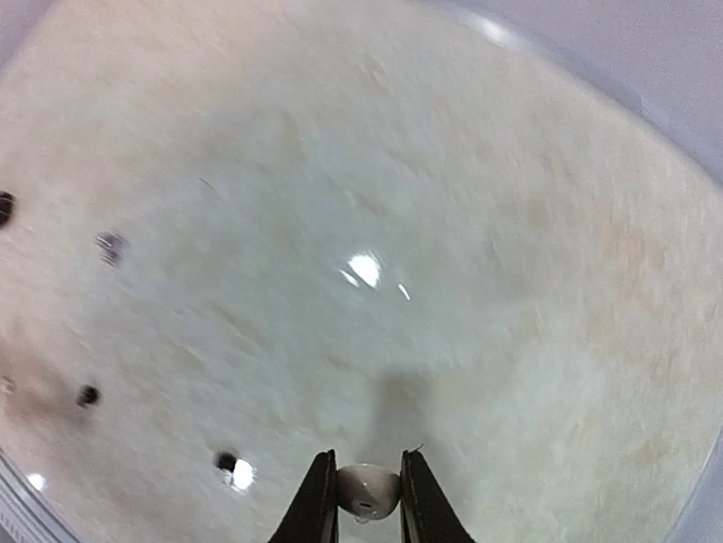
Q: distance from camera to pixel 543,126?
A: Looks like 12.7 inches.
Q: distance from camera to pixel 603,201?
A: Looks like 12.2 inches.
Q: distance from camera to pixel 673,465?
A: Looks like 10.5 inches.
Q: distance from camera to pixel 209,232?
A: Looks like 12.7 inches.
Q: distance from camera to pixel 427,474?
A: Looks like 3.0 inches.
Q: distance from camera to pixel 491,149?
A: Looks like 12.6 inches.
